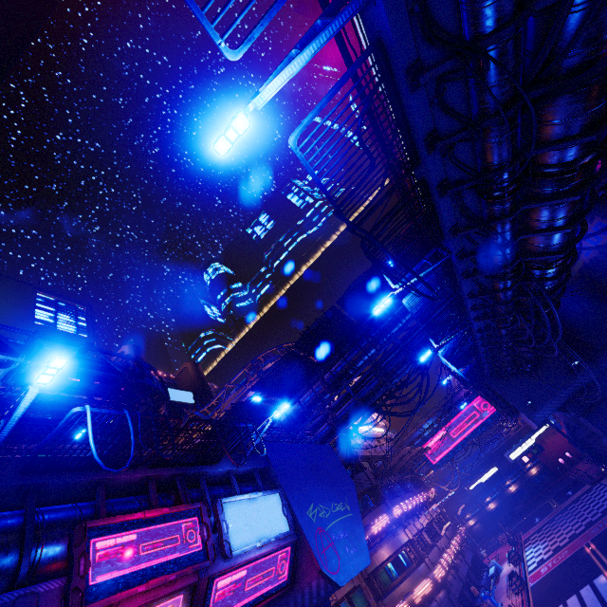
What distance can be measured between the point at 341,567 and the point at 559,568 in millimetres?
23944

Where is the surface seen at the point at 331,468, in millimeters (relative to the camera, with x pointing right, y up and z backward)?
(1646, -9683, -17859)

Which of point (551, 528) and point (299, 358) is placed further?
point (551, 528)

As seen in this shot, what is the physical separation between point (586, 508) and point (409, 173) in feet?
139

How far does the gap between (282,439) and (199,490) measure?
47.0ft

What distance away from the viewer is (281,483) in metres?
13.4

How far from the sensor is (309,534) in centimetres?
1222

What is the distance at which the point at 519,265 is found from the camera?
38.7ft

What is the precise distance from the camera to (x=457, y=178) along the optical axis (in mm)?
8016

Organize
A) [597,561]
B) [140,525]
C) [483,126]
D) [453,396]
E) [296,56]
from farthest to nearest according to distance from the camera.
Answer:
[453,396], [597,561], [140,525], [483,126], [296,56]

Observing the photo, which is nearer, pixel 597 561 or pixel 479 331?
pixel 479 331

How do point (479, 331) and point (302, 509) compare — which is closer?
point (302, 509)

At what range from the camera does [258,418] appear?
24531 millimetres

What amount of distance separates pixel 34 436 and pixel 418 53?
2896 centimetres

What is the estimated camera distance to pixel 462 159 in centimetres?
765

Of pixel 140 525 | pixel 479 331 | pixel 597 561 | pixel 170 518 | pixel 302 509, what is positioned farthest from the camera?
pixel 597 561

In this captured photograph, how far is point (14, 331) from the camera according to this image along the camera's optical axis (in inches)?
599

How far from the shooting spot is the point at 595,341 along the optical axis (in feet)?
82.5

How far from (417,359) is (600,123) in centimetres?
1619

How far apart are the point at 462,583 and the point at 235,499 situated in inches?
1136

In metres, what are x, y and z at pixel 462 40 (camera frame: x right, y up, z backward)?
(2.54, 4.21, -4.86)

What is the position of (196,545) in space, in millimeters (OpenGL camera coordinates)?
(-2977, -6762, -8469)

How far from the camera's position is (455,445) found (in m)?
44.1
